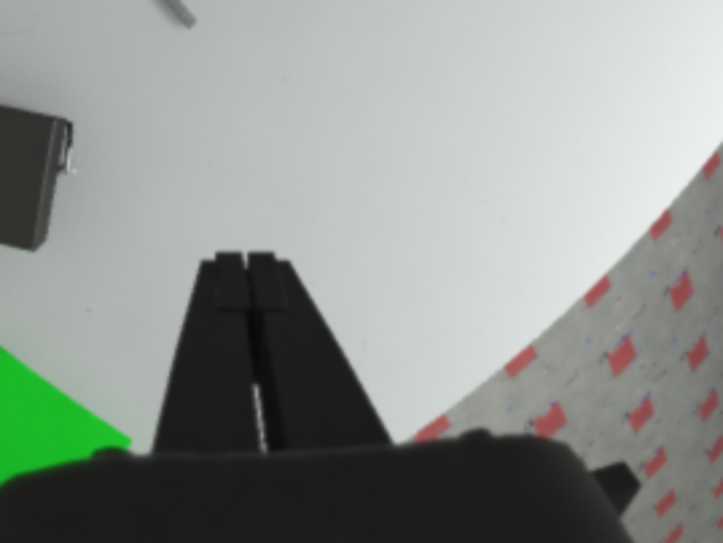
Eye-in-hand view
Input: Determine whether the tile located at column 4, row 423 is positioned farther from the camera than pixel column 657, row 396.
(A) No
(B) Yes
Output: (A)
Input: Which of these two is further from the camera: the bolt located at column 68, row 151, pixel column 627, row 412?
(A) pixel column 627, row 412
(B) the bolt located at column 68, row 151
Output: (A)
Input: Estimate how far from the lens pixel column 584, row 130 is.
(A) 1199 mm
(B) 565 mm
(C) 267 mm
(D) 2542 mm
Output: (C)
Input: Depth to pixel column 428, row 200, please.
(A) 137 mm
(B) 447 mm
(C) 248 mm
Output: (C)
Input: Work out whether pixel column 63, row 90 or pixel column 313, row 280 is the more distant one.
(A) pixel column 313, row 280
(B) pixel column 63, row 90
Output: (A)
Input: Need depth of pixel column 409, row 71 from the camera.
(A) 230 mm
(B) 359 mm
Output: (A)
